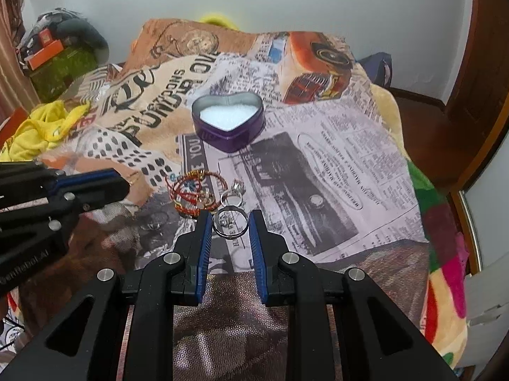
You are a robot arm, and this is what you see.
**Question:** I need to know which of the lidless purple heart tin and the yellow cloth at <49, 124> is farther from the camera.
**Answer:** The yellow cloth, I'd say.

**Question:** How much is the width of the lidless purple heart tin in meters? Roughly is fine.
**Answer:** Maybe 0.10 m.

